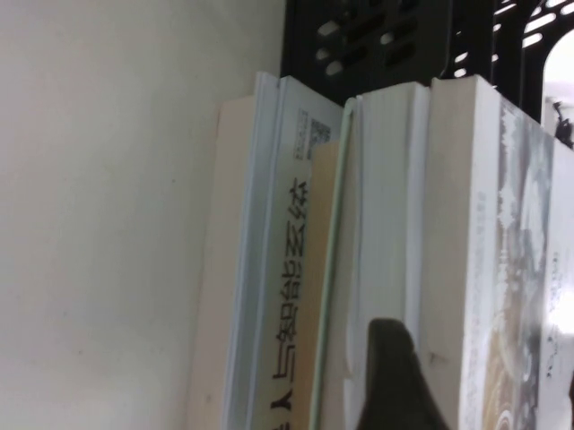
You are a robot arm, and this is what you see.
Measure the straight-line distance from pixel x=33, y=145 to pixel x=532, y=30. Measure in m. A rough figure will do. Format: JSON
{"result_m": 0.39}
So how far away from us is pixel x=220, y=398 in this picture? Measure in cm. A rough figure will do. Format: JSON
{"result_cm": 24}
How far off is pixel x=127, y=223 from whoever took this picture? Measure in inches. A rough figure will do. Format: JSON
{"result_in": 9}
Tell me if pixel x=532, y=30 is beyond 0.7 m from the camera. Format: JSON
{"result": false}
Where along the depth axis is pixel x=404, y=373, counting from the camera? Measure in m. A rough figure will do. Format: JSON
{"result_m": 0.09}
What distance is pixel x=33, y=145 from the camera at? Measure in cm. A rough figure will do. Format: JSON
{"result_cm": 20}
